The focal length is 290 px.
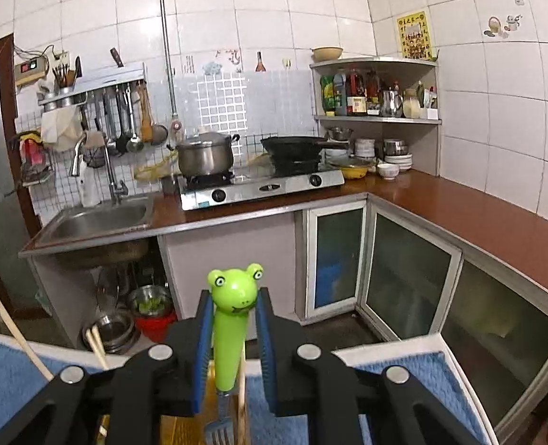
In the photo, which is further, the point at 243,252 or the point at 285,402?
the point at 243,252

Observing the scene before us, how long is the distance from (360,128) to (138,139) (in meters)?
1.309

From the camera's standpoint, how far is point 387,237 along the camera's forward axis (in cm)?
120.4

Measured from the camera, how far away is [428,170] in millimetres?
1536

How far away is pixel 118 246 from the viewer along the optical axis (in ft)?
3.475

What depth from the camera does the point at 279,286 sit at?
1372mm

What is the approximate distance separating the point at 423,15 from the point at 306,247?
145.2 cm

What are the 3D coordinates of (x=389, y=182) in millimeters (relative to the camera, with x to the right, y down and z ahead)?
(585, -195, 1384)

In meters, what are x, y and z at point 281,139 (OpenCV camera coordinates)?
(0.043, -0.397, 1.364)

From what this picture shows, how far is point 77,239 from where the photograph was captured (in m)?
0.939

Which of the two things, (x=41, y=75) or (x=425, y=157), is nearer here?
(x=41, y=75)

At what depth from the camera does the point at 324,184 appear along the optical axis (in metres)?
1.268

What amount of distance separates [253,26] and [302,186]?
0.981 metres

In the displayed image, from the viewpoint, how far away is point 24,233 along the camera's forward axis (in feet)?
4.353

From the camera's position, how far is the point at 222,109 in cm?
148.8

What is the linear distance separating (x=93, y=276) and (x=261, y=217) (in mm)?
1141

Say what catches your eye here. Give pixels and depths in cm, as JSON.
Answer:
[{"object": "green frog-handled fork", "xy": [231, 322], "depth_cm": 11.7}]

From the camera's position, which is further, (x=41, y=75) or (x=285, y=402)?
(x=41, y=75)
